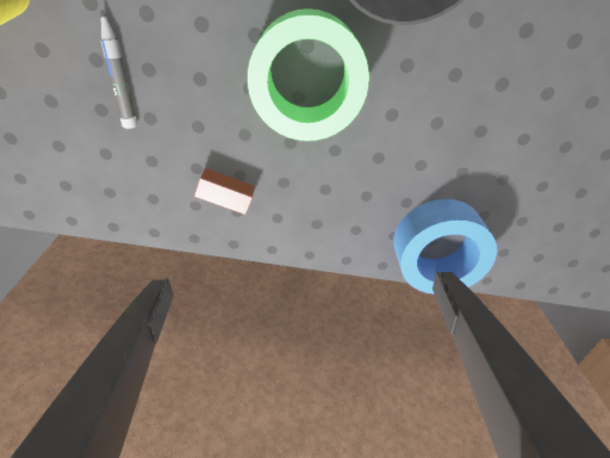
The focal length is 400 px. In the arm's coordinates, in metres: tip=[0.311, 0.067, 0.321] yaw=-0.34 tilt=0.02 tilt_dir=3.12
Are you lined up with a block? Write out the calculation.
Block: pixel (224, 191)
Where the gripper would land: (303, 76)
Error right in the picture ≈ -0.092 m
Error up in the picture ≈ -0.118 m
Picture right, in the arm's axes = (cos(yaw), sin(yaw)) = (cos(-0.34), sin(-0.34)) = (0.943, -0.333)
Picture up, in the arm's axes = (-sin(yaw), cos(yaw)) = (0.333, 0.943)
Move = error right * picture right + error up * picture up = -0.092 * (0.943, -0.333) + (-0.118) * (0.333, 0.943) = (-0.126, -0.081) m
Target = tip + move = (0.311, 0.067) + (-0.126, -0.081) = (0.185, -0.014) m
Length of the move = sqrt((-0.126)^2 + (-0.081)^2) = 0.150 m
Lined up (within 0.02 m)? 0.150 >= 0.02, so no
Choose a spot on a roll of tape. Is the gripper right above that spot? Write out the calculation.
Roll of tape: pixel (319, 115)
Where the gripper would land: (303, 76)
Error right in the picture ≈ 0.016 m
Error up in the picture ≈ -0.031 m
Picture right, in the arm's axes = (cos(yaw), sin(yaw)) = (cos(-0.34), sin(-0.34)) = (0.943, -0.333)
Picture up, in the arm's axes = (-sin(yaw), cos(yaw)) = (0.333, 0.943)
Move = error right * picture right + error up * picture up = 0.016 * (0.943, -0.333) + (-0.031) * (0.333, 0.943) = (0.005, -0.035) m
Target = tip + move = (0.311, 0.067) + (0.005, -0.035) = (0.316, 0.032) m
Length of the move = sqrt(0.005^2 + (-0.035)^2) = 0.035 m
Lined up (within 0.02 m)? 0.035 >= 0.02, so no
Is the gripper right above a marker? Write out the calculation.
Marker: pixel (117, 74)
Where the gripper would land: (303, 76)
Error right in the picture ≈ -0.185 m
Error up in the picture ≈ 0.007 m
Picture right, in the arm's axes = (cos(yaw), sin(yaw)) = (cos(-0.34), sin(-0.34)) = (0.943, -0.333)
Picture up, in the arm's axes = (-sin(yaw), cos(yaw)) = (0.333, 0.943)
Move = error right * picture right + error up * picture up = -0.185 * (0.943, -0.333) + 0.007 * (0.333, 0.943) = (-0.172, 0.068) m
Target = tip + move = (0.311, 0.067) + (-0.172, 0.068) = (0.139, 0.135) m
Length of the move = sqrt((-0.172)^2 + 0.068^2) = 0.185 m
Lined up (within 0.02 m)? 0.185 >= 0.02, so no
